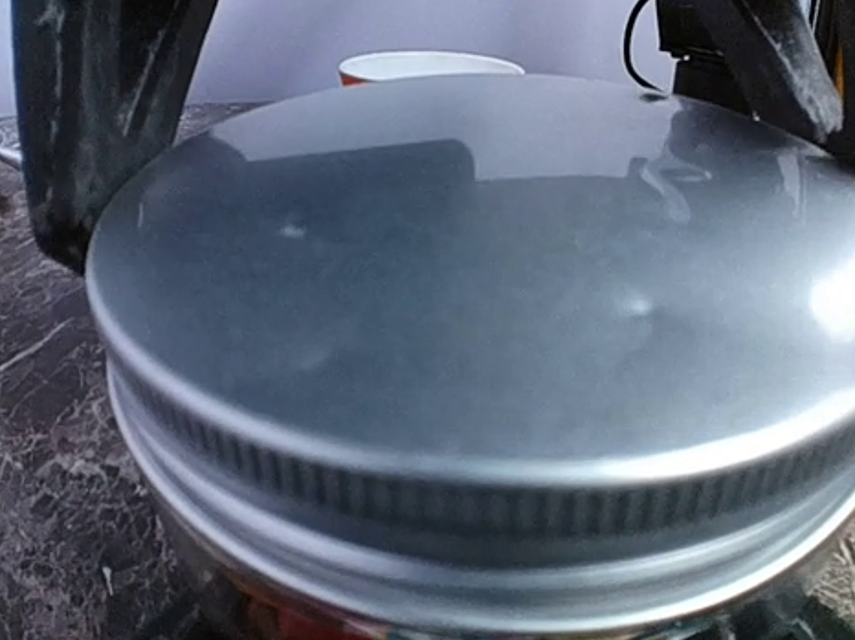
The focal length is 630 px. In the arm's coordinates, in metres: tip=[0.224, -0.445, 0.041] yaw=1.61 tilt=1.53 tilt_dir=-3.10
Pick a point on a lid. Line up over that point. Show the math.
Lid: pixel (479, 353)
Where the gripper would land: (489, 590)
Error right in the picture ≈ -0.006 m
Error up in the picture ≈ -0.026 m (measured parallel to the ground, though from here the point appears above the landing spot)
Picture right, in the arm's axes = (cos(yaw), sin(yaw)) = (cos(1.61), sin(1.61)) = (-0.039, 0.999)
Picture up, in the arm's axes = (-sin(yaw), cos(yaw)) = (-0.999, -0.039)
Move = error right × picture right + error up × picture up = -0.006 × (-0.039, 0.999) + (-0.026) × (-0.999, -0.039) = (0.026, -0.005) m
Target = tip + move = (0.224, -0.445) + (0.026, -0.005) = (0.250, -0.450) m
Distance to move = √(0.026² + (-0.005)²) = 0.026 m
Lined up to begin with (within 0.02 m)? 0.026 ≥ 0.02, so no
